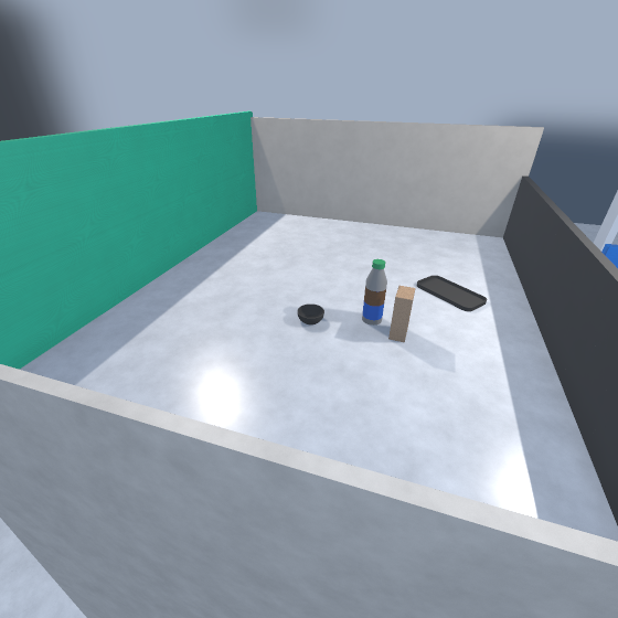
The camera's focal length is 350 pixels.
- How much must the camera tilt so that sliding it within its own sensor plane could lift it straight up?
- 32°.
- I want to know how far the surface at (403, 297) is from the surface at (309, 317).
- 25.2 cm.
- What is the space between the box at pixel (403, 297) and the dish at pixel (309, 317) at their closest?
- 16.6 cm.
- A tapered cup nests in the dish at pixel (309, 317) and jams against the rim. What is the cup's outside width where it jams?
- 6.4 cm.
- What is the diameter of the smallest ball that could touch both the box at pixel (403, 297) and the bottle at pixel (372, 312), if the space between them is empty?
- 3.0 cm.
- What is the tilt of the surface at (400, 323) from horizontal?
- 90°.
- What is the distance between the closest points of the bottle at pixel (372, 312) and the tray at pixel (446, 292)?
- 20.8 cm.
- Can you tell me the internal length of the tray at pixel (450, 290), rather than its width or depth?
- 17.9 cm.
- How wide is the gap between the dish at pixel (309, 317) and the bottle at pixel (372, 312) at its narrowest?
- 9.8 cm.
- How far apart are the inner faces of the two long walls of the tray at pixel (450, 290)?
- 8.9 cm.
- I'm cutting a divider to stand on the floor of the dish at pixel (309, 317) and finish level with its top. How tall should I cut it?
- 2.6 cm.
